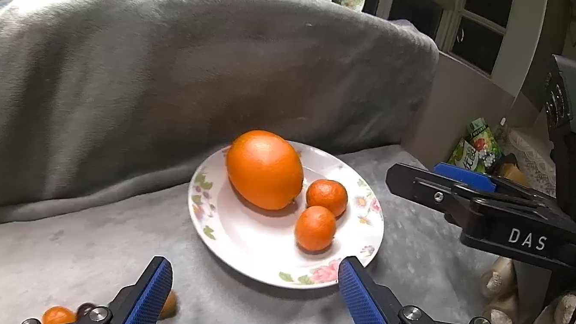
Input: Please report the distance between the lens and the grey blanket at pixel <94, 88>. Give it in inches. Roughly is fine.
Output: 7 in.
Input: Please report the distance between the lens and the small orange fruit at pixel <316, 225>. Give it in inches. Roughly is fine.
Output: 8 in.
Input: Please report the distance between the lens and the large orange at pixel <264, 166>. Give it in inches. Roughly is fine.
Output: 9 in.
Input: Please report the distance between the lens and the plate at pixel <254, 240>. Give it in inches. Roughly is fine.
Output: 9 in.
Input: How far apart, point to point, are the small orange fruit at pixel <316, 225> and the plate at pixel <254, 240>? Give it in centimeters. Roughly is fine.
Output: 5 cm.
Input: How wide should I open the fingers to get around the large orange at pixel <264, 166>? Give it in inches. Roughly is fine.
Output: 3 in.
